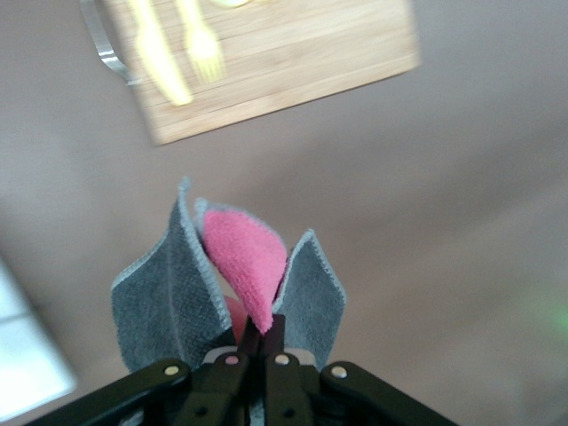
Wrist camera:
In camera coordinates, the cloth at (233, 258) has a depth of 145 millimetres.
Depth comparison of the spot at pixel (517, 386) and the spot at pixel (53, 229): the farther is the spot at pixel (517, 386).
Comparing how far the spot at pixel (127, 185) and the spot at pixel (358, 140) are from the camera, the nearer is the spot at pixel (127, 185).
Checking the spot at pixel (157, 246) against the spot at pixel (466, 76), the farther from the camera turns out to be the spot at pixel (466, 76).
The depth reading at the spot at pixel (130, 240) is 397 millimetres.
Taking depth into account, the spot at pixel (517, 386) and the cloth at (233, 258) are 752 millimetres apart.
